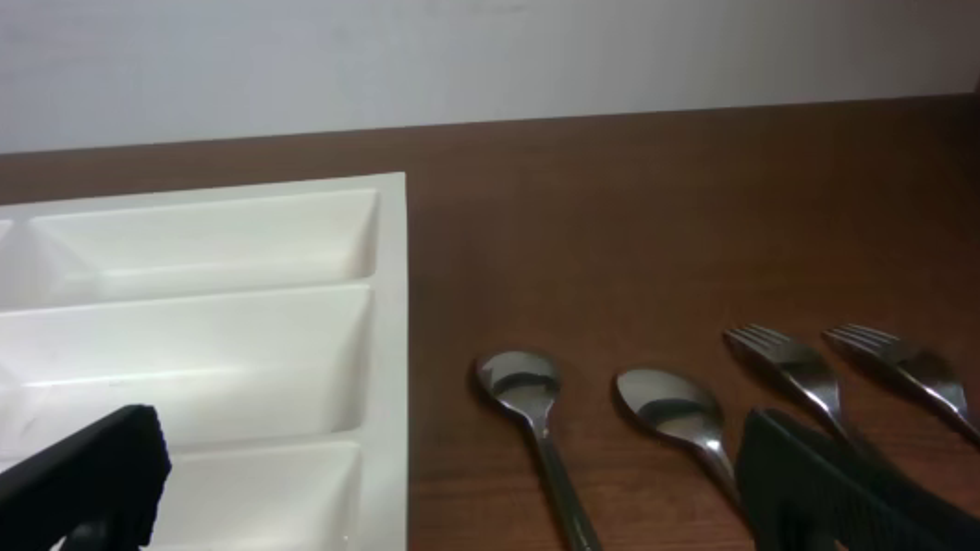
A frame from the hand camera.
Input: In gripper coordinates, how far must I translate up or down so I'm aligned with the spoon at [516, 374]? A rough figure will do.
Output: down by 14 centimetres
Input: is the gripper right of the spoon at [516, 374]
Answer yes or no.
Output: no
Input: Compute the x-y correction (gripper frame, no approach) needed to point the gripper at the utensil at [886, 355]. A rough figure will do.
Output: right by 23 centimetres, then down by 13 centimetres
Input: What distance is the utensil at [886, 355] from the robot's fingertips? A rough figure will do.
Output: 32 centimetres
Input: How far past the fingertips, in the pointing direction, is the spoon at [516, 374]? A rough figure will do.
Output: 18 centimetres
